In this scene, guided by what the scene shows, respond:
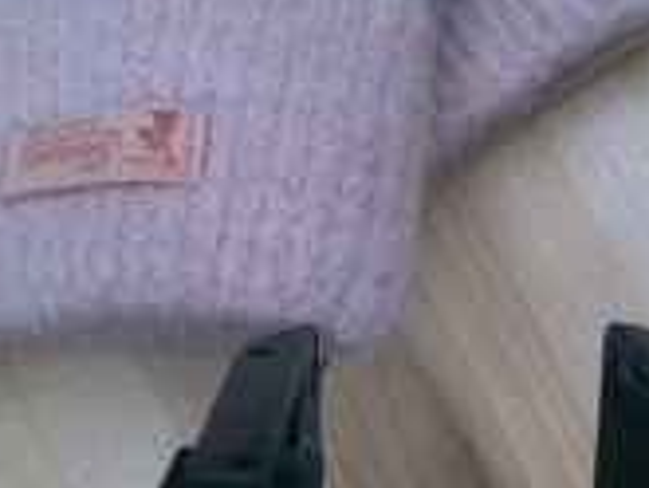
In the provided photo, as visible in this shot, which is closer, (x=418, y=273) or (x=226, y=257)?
(x=226, y=257)

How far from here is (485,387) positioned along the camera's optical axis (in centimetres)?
13.3

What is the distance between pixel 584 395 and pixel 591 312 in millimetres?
13

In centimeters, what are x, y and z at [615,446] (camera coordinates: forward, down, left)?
(9.0, 2.2, -3.2)

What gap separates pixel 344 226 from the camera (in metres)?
0.118

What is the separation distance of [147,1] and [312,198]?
0.123 ft

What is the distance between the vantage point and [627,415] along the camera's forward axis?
0.286 ft

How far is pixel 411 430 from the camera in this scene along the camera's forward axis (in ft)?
0.436

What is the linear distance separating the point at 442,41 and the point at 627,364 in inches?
2.49

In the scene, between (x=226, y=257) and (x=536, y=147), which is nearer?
(x=226, y=257)

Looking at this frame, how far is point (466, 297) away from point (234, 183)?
1.69 inches

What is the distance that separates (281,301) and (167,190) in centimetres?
2.1

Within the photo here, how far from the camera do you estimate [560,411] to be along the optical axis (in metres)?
0.132

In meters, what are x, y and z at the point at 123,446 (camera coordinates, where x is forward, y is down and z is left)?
(0.136, 0.032, 0.032)

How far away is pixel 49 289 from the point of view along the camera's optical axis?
4.74 inches

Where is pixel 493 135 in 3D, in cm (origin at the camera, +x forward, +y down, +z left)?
(13.9, -1.7, -2.8)

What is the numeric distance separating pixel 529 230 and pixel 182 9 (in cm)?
6.2

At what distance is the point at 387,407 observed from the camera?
0.440 ft

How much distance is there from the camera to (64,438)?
0.137 m

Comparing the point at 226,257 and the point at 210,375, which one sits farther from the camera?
the point at 210,375

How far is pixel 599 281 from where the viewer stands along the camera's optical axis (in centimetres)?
13.6
